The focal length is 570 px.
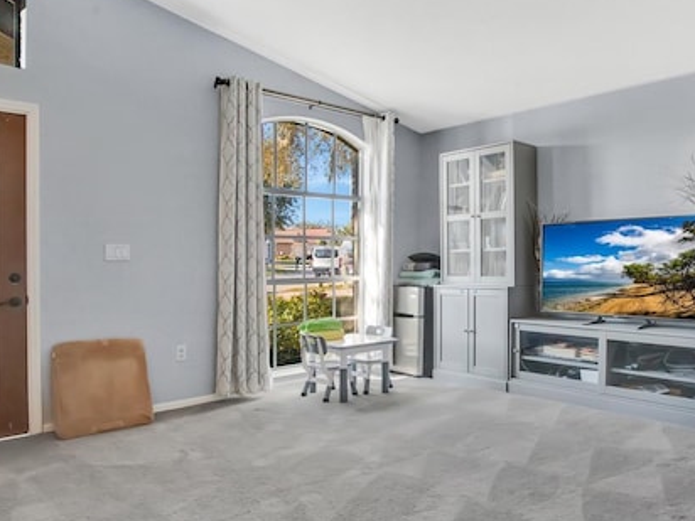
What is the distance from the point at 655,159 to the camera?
4074 millimetres

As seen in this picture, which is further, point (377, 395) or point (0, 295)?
point (377, 395)

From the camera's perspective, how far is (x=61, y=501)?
2.71 meters

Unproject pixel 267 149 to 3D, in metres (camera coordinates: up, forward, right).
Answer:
(0.98, 5.01, -0.69)

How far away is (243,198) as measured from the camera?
14.9 ft

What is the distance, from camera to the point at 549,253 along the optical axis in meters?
4.53

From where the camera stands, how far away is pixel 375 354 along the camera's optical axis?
548 cm

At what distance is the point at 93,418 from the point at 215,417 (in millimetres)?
753

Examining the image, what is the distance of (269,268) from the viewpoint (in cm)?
501

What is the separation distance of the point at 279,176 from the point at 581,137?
103 inches

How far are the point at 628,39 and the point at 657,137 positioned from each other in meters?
0.87

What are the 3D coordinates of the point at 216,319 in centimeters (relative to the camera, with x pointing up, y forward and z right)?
(-46, 456, -101)

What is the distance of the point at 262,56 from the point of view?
191 inches

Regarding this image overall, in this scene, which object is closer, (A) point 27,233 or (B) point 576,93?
(A) point 27,233

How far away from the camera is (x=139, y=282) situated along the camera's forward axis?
4.21 m

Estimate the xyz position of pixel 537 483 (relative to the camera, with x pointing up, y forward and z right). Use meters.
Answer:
(-1.08, 2.68, 0.92)

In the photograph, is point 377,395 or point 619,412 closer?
point 619,412

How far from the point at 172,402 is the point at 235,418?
629 mm

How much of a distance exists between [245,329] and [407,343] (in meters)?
1.67

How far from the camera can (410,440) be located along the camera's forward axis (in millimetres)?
3405

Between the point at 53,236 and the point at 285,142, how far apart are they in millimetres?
2056
